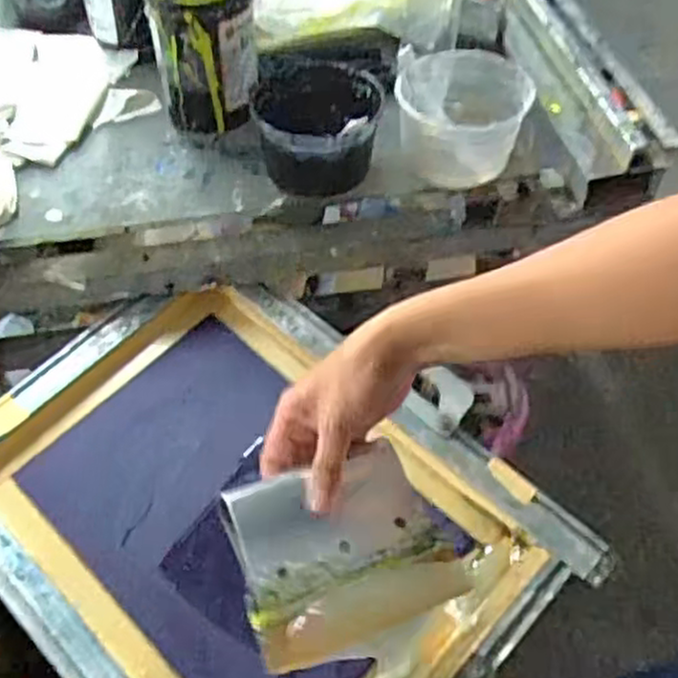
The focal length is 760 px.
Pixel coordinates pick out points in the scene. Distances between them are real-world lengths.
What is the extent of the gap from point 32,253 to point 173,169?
0.567ft

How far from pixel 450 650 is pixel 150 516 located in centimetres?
29.6

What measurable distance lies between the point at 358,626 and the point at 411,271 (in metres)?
0.439

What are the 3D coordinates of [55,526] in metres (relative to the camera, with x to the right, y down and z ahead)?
(-0.269, 0.178, 0.697)

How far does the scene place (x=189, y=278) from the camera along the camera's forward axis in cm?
80.2

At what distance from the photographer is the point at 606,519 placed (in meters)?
1.824

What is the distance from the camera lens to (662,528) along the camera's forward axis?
1.799m

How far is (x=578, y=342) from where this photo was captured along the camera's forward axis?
19.22 inches

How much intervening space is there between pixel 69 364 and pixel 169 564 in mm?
228

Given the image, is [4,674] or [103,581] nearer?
[103,581]

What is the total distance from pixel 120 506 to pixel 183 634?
0.440 feet

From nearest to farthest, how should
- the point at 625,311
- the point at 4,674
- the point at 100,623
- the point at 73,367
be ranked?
1. the point at 625,311
2. the point at 100,623
3. the point at 73,367
4. the point at 4,674

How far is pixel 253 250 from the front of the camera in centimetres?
79.6

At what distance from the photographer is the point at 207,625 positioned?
67.7 centimetres

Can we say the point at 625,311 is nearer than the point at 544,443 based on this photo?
Yes

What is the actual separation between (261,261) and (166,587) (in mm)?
342

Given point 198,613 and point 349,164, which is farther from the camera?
point 349,164

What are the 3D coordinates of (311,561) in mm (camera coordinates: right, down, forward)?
(-20, 151, 513)

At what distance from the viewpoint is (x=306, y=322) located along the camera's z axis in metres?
0.793

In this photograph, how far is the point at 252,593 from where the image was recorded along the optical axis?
0.493 metres

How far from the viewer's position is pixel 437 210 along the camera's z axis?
2.607 ft

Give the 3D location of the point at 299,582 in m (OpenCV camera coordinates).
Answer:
(-0.027, 0.162, 0.503)

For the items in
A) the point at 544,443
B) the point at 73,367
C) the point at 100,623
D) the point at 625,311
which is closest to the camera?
the point at 625,311
